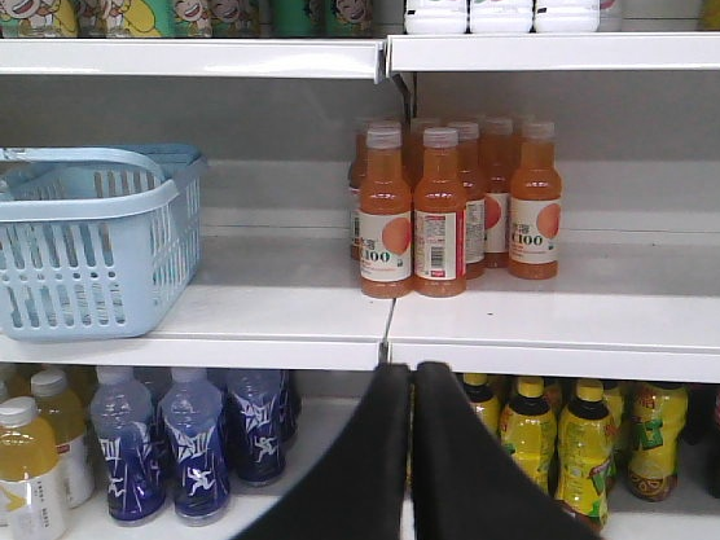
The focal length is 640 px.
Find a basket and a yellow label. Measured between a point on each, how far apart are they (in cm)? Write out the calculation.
Basket: at (101, 250), depth: about 61.6 cm
Yellow label: at (585, 443), depth: about 75.0 cm
Gap across the image: about 54.7 cm
Depth gap = 75.0 - 61.6 = 13.4 cm
Total distance = sqrt(gap across the image^2 + depth gap^2) = sqrt(54.7^2 + 13.4^2) = 56.3 cm
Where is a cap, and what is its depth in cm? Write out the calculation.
Location: (435, 136)
Opposite edges: (424, 137), (457, 137)
Size in the image = 457 - 424 = 33 px
True size: about 3.8 cm
Depth = focal length * true size / size in the image = 640 * 3.8 / 33 = 73.7 cm
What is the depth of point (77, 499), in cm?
83.1
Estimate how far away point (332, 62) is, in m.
0.571
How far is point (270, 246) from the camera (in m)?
0.945
